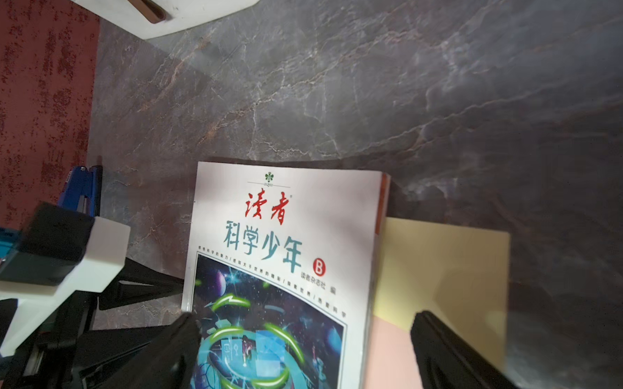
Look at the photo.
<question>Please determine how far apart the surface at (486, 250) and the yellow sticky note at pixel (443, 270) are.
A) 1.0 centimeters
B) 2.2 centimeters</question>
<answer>B</answer>
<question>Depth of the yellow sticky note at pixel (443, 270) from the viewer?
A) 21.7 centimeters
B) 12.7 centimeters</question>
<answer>B</answer>
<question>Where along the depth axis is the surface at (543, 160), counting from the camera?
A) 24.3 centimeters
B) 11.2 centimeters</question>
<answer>B</answer>
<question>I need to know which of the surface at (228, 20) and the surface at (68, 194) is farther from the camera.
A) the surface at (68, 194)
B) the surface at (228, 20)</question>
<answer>A</answer>
